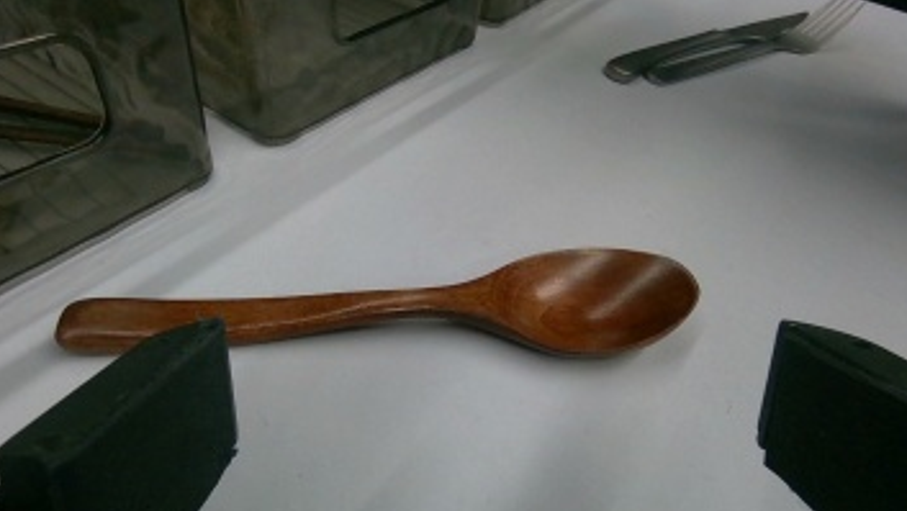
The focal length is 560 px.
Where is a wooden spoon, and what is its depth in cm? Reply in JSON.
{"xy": [417, 304], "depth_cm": 16.4}
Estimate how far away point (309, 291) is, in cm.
17.6
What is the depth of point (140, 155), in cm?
17.3
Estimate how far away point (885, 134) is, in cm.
30.3
